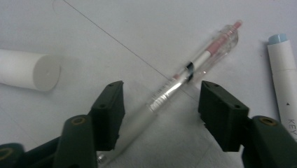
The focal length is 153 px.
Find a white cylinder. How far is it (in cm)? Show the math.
Position in the image: (32, 71)
Edge pixels: (27, 87), (31, 52)
Size in the image = √((31 - 27)² + (87 - 52)²) = 35 px
Physical size ≈ 2.2 cm
Depth = focal length · physical size / size in the image = 153 · 2.2 / 35 = 9.6 cm
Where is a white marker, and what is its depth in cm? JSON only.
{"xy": [284, 73], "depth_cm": 10.4}
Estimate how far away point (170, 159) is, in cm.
10.0
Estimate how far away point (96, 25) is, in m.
0.123
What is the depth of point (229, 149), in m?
0.069
